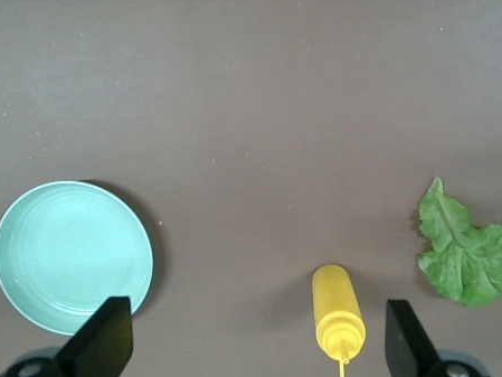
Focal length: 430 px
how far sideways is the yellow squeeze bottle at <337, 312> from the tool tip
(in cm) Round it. 6 centimeters right
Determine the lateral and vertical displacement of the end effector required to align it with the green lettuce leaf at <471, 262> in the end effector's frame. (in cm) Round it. 24 centimeters right; 12 centimeters down
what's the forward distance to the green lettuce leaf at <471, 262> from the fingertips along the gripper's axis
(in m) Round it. 0.36 meters
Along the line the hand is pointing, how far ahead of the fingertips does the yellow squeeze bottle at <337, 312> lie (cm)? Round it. 24 centimeters
